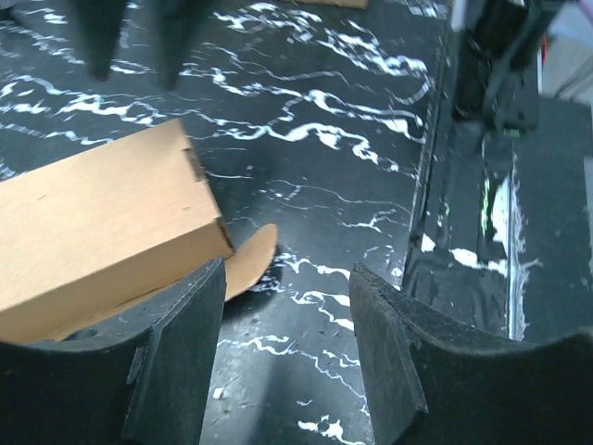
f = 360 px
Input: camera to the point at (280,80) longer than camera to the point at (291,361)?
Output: yes
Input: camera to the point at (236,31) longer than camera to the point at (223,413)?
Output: yes
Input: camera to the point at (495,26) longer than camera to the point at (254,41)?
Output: no
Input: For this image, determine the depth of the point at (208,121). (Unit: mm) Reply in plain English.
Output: Approximately 324 mm.
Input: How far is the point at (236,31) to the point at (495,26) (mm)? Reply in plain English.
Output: It comes to 247 mm.
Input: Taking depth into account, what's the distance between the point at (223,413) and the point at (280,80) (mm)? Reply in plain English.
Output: It's about 284 mm.
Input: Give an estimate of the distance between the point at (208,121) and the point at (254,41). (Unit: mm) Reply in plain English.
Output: Around 115 mm, point to point.
